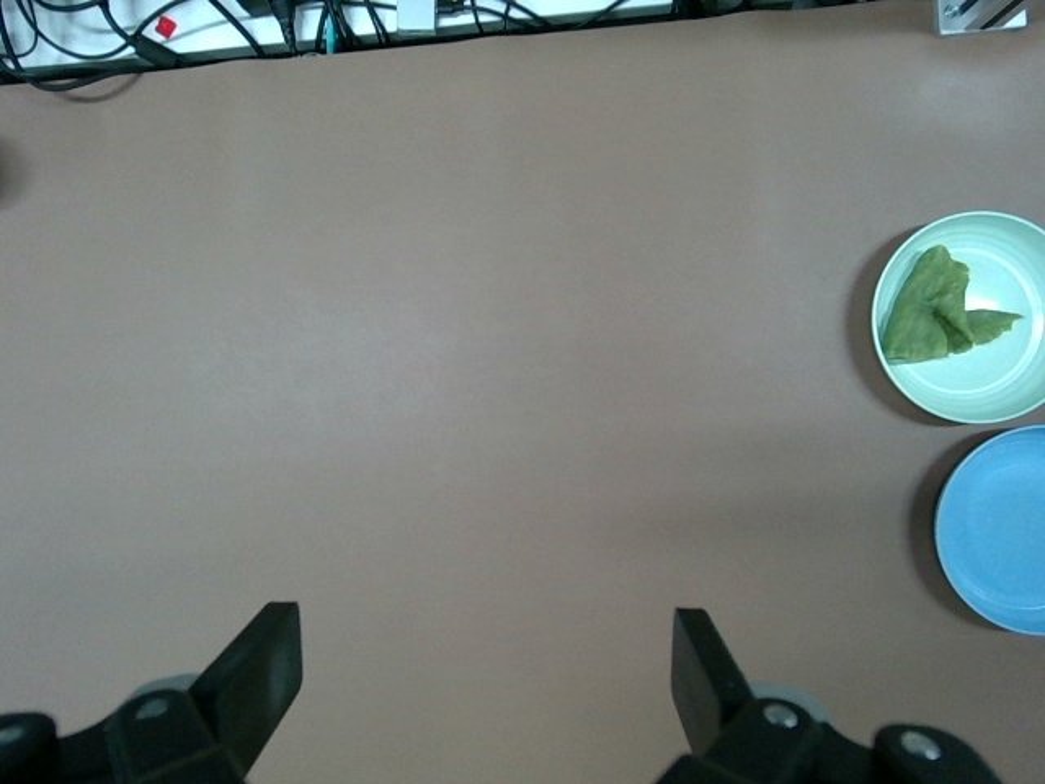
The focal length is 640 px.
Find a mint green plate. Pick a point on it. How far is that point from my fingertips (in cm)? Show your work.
Where the fingertips would meet: pixel (487, 638), depth ~ 16.4 cm
Mint green plate: pixel (985, 384), depth ~ 61.0 cm
Ahead = object depth - fingertip depth = 61.0 - 16.4 = 44.6 cm
Right of the fingertips ~ 45.6 cm
Down from the fingertips ~ -7.6 cm
Distance = sqrt(ahead**2 + right**2 + down**2) = sqrt(44.6**2 + 45.6**2 + (-7.6)**2) = 64.2 cm
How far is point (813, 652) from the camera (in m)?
0.62
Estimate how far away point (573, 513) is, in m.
0.63
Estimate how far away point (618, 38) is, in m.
0.62
